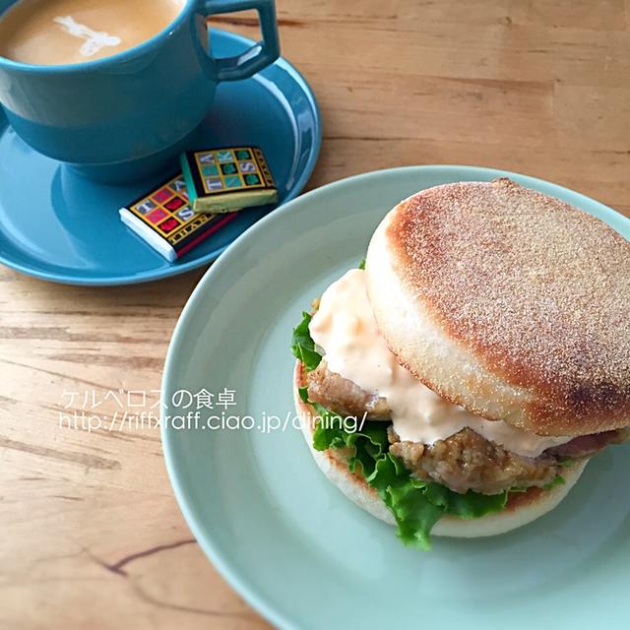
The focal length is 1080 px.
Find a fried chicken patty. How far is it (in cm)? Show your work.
Position in the image: (457, 448)
Edges: (309, 398), (619, 442)
Apparent span = √((619 - 309)² + (442 - 398)²) = 313 px
Real span ≈ 9.8 cm
Depth = focal length · real span / apparent span = 1080 · 9.8 / 313 = 33.8 cm
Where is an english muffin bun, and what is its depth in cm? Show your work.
Position in the image: (445, 525)
Edges: (311, 454), (549, 511)
Apparent span = √((549 - 311)² + (511 - 454)²) = 245 px
Real span ≈ 8.0 cm
Depth = focal length · real span / apparent span = 1080 · 8.0 / 245 = 35.3 cm
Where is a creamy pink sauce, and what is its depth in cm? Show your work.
Position in the image: (396, 381)
Edges: (317, 312), (535, 456)
Apparent span = √((535 - 317)² + (456 - 312)²) = 261 px
Real span ≈ 8.3 cm
Depth = focal length · real span / apparent span = 1080 · 8.3 / 261 = 34.3 cm
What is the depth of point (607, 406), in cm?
31.6
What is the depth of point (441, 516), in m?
0.341
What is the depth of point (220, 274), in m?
0.405
